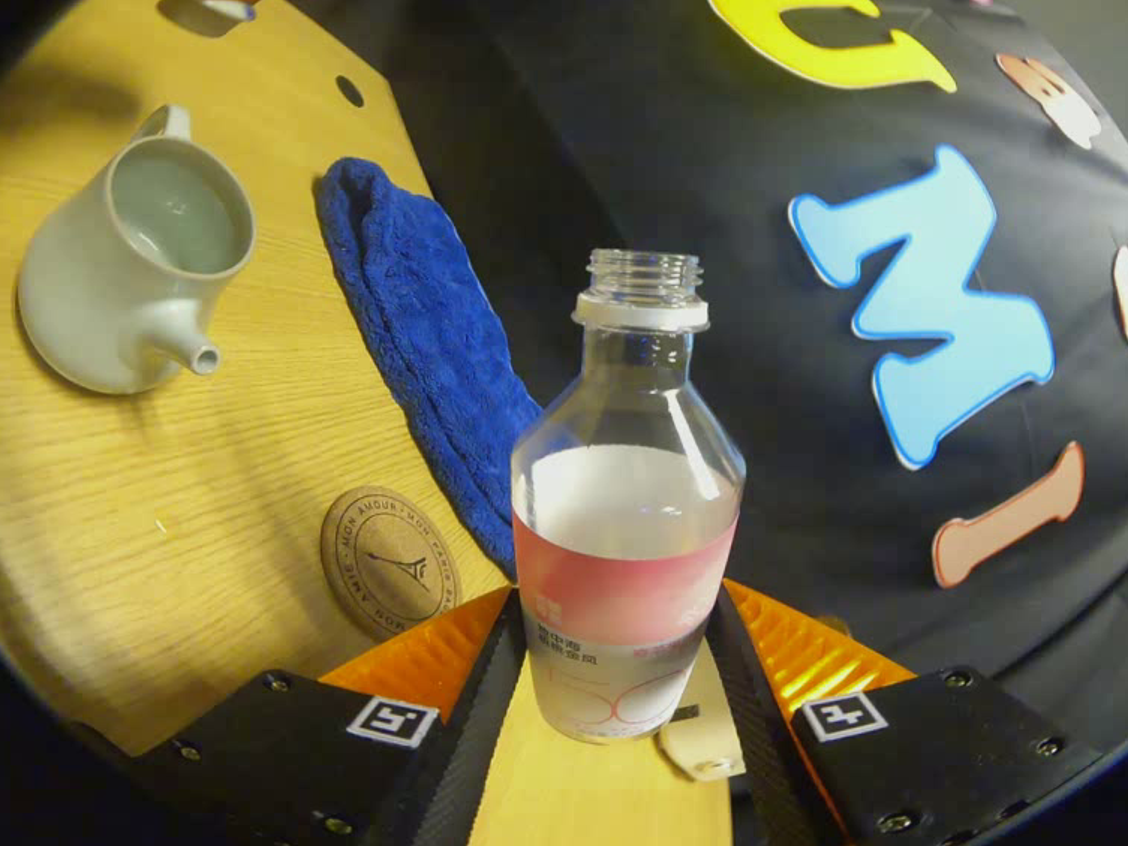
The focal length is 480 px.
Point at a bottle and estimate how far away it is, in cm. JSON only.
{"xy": [626, 464], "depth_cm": 9.8}
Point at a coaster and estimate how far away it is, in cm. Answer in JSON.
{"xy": [387, 559], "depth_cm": 17.7}
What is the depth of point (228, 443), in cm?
13.5
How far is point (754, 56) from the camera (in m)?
0.46
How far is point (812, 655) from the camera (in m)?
0.09
